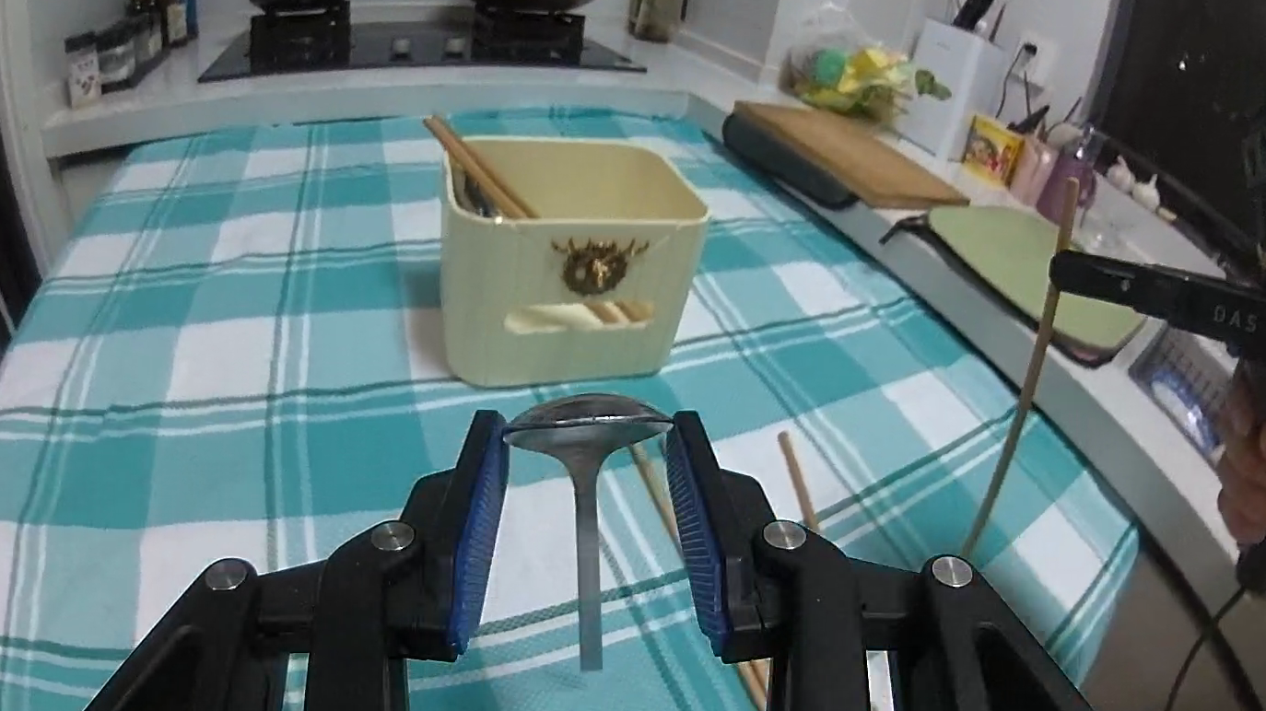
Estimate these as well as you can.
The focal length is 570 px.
Which is at less depth: the teal checked cloth seen at column 227, row 373 or the metal spoon seen at column 580, row 431? Answer in a sentence. Answer: The closer one is the metal spoon.
Determine the physical width of the cream utensil box seen at column 615, row 227. Tell me briefly. Answer: Maybe 15.5 centimetres.
From the camera, how far is the cream utensil box seen at column 615, row 227? Tell me briefly. Answer: Looks like 31.6 centimetres.
How much distance lies between the teal checked cloth seen at column 227, row 373 and the metal spoon seen at column 580, row 431, point to point? Answer in a sentence. Answer: My estimate is 31.5 centimetres.
